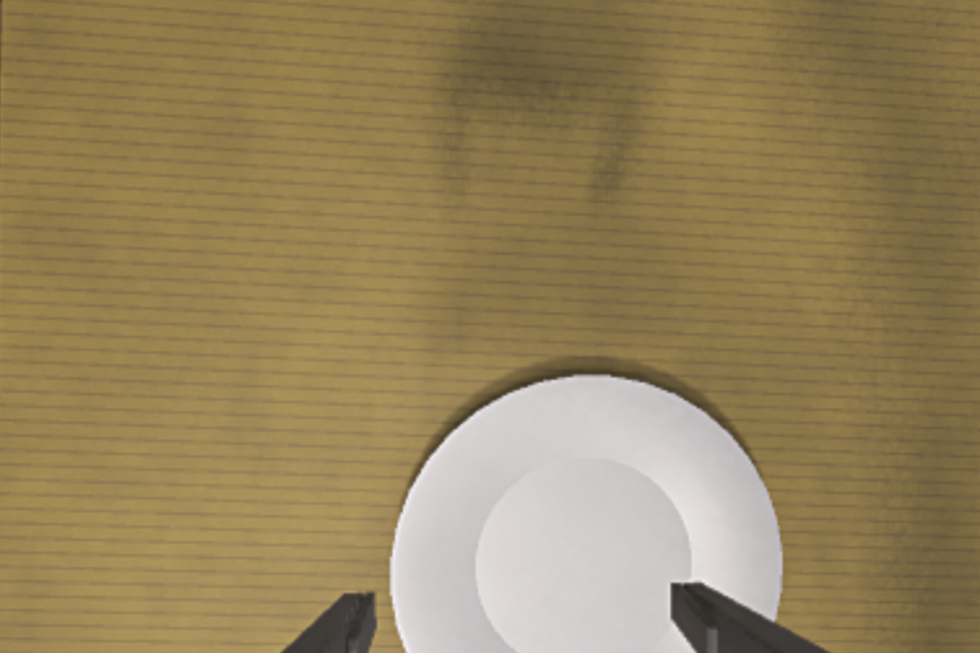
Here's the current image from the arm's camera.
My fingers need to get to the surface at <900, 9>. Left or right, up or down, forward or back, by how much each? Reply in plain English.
249 mm to the right, 263 mm up and 219 mm forward to reach the surface at <900, 9>.

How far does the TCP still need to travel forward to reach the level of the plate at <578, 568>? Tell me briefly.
Looks like 193 mm.

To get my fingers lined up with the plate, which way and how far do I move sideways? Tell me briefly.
53 mm to the right, more or less.

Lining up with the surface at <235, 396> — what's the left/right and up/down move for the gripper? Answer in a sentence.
149 mm to the left and 30 mm up should do it.

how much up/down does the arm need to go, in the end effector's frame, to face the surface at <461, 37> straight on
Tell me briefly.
Nudge it 239 mm up.

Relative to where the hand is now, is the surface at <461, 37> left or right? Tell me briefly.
Left, judging by the image.

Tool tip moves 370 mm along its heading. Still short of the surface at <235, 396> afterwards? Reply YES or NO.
NO

